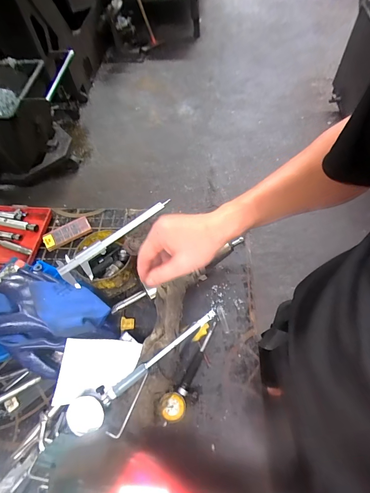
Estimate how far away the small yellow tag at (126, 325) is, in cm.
53.2
